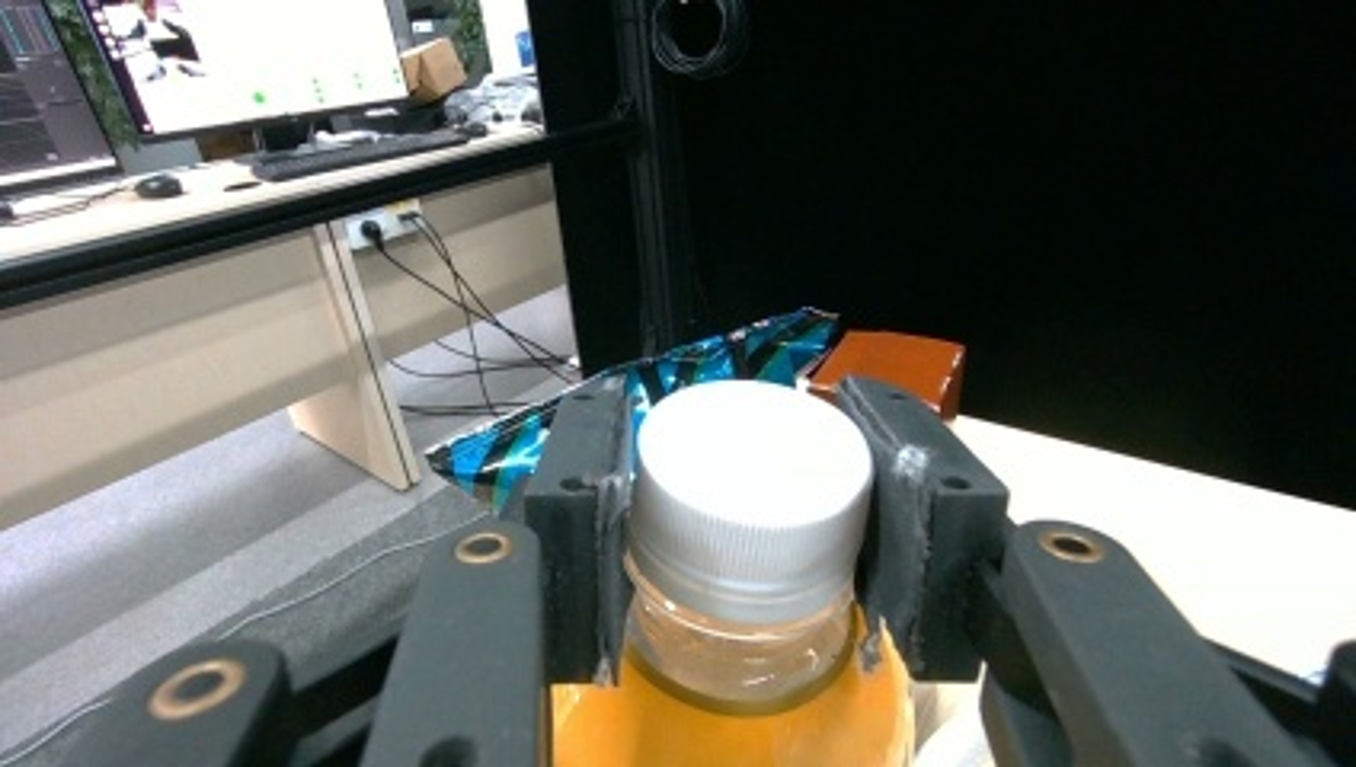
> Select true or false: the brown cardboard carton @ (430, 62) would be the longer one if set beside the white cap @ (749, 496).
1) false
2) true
2
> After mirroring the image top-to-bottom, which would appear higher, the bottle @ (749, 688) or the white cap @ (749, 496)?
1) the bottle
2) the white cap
1
